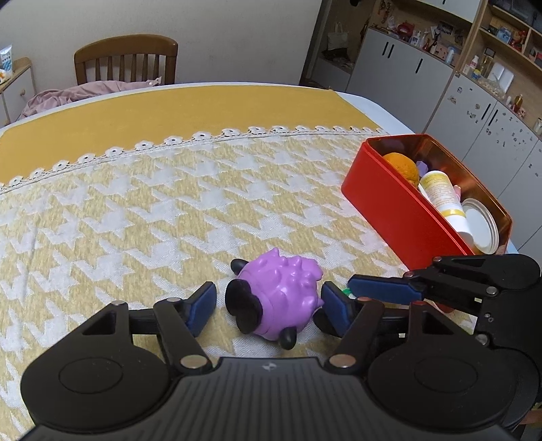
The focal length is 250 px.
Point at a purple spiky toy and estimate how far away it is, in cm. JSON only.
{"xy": [280, 291], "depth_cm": 13.0}
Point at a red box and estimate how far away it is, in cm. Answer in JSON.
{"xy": [389, 210], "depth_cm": 21.9}
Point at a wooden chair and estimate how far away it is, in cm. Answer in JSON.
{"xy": [125, 46], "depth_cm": 63.9}
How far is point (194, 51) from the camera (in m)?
0.855
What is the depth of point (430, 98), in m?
1.544
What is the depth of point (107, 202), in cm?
19.5
